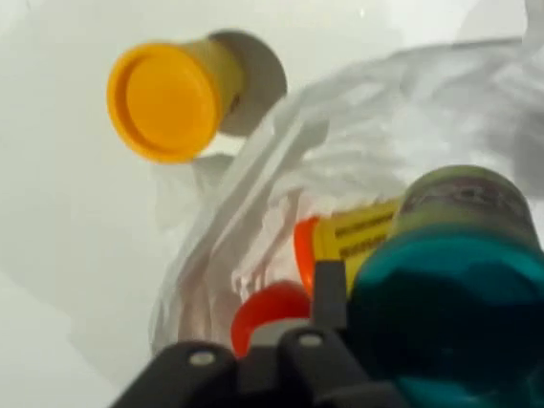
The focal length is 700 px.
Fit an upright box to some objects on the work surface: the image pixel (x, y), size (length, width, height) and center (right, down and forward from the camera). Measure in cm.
1. orange lid container: [167, 102], [5.0, 4.9, 5.4], [-3.6, -5.2, 32.2] cm

